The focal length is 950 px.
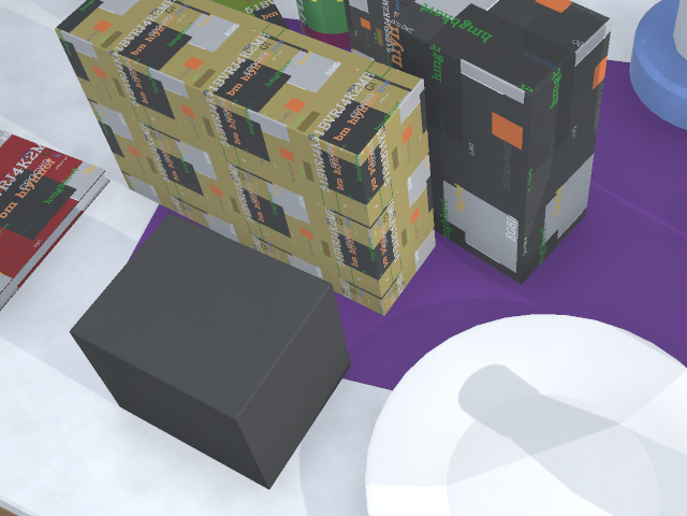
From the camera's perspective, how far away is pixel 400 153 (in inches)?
20.15

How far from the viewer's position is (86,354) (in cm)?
52.1

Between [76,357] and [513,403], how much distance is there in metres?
0.27

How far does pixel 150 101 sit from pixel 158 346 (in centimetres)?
15.4

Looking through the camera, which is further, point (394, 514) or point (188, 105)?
point (188, 105)

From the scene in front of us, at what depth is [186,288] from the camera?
51.0cm

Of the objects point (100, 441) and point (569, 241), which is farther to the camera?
point (569, 241)

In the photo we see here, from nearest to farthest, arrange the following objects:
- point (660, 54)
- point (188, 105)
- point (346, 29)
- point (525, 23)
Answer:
1. point (525, 23)
2. point (188, 105)
3. point (660, 54)
4. point (346, 29)

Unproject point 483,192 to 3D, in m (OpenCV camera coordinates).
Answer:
(0.081, -0.038, 0.550)

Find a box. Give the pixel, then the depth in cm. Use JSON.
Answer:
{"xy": [263, 137], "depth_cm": 51.1}

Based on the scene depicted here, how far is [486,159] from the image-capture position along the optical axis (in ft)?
1.72

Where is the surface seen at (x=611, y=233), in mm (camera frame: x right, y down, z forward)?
(172, -15, 607)

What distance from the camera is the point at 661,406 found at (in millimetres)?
520

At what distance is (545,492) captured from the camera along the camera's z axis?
0.51 m

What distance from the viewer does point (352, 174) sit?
0.49m

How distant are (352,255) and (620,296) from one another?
6.61 inches

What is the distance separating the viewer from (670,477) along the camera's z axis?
502 mm

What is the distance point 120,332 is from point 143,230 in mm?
169
